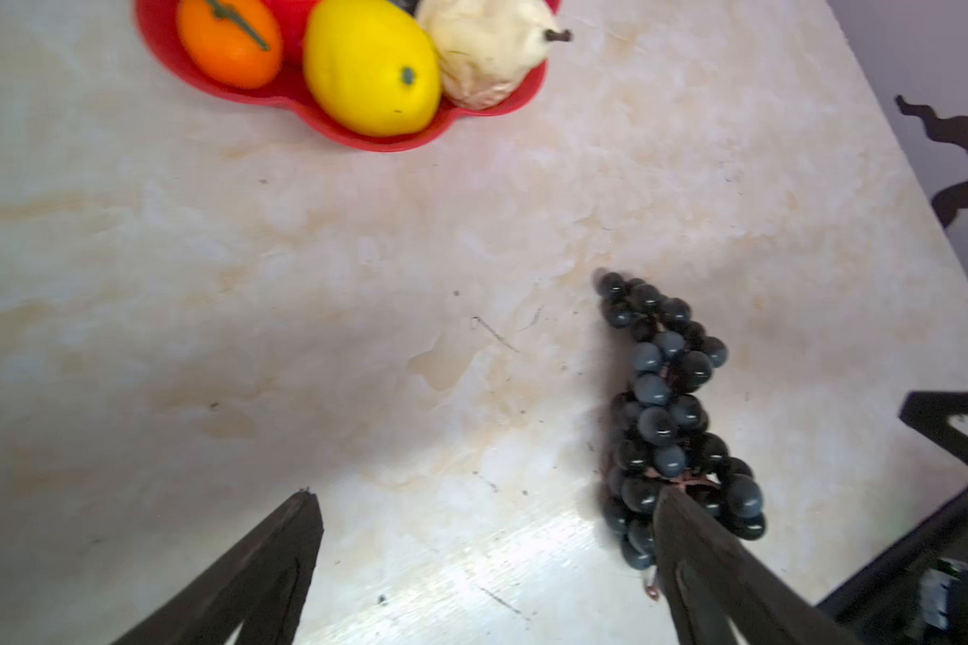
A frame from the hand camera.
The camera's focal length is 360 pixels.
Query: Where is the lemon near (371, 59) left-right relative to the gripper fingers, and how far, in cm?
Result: 5.1 centimetres left, more or less.
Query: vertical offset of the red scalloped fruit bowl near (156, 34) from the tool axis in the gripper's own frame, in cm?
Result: It's 11.9 centimetres up.
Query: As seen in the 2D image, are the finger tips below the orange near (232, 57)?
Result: Yes.
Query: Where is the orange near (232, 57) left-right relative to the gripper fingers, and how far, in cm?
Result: 12.1 centimetres left, more or less.
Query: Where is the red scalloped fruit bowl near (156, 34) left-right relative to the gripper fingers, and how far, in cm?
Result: 15.1 centimetres left, more or less.
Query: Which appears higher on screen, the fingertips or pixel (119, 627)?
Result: The fingertips are higher in the image.
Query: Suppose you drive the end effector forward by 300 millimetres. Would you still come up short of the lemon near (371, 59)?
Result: no
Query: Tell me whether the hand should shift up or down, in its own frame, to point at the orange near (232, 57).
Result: It's up.
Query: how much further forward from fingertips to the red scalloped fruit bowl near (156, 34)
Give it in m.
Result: 0.141 metres in the pointing direction.
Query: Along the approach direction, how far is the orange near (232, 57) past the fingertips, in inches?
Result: It's 5.7 inches.
